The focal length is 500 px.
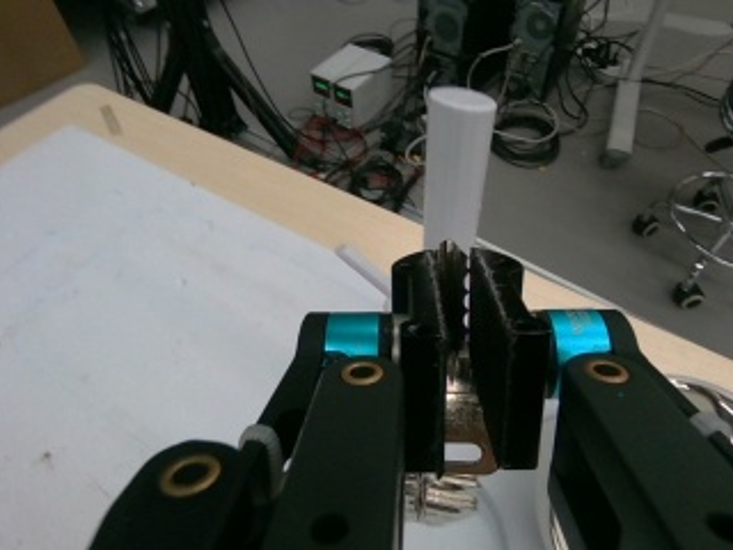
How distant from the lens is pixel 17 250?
0.468 metres

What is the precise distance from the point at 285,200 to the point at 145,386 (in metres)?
0.223

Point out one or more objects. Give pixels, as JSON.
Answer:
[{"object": "post", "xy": [459, 143]}]

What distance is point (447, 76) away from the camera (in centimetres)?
159.2

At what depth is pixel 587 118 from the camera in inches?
63.58

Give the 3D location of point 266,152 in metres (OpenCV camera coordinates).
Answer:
(-0.302, -0.378, 1.556)

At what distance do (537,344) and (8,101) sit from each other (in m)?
2.176

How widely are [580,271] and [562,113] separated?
2.208 ft

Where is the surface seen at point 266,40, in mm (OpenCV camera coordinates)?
(-400, -955, 2046)

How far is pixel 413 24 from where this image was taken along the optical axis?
2.098m

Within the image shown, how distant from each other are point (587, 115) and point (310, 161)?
37.03 inches

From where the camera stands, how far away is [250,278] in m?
0.434

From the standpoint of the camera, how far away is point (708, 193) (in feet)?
4.051

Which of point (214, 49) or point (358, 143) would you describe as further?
point (358, 143)

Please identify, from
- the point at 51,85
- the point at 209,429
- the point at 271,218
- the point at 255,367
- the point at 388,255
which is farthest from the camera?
the point at 51,85

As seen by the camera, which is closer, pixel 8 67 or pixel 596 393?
pixel 596 393

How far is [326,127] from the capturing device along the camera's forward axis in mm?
1614

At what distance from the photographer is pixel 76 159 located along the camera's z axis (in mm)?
542
